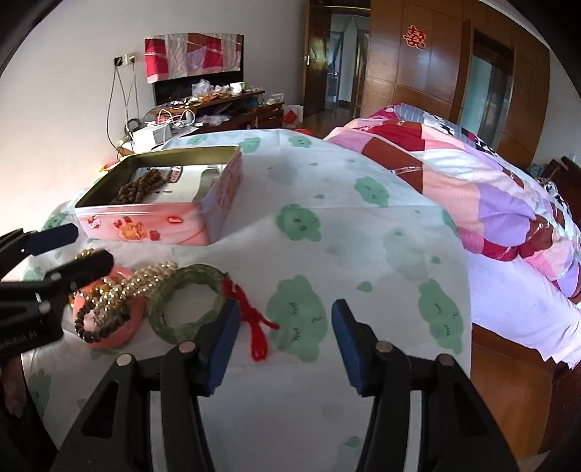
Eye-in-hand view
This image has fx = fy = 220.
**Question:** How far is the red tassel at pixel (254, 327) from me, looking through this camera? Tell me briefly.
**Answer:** 14.0 centimeters from the camera.

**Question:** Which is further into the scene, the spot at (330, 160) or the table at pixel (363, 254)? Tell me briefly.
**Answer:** The more distant is the spot at (330, 160).

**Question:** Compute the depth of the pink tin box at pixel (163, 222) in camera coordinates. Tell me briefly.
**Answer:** It's roughly 18.7 centimeters from the lens.

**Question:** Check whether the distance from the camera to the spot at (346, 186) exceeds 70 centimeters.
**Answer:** no

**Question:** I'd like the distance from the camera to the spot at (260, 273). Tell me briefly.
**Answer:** That's 18.6 centimeters.

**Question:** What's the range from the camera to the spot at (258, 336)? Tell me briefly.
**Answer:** I'd say 13.7 centimeters.

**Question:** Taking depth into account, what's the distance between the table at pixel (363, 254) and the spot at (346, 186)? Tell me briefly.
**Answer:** About 12.5 centimeters.

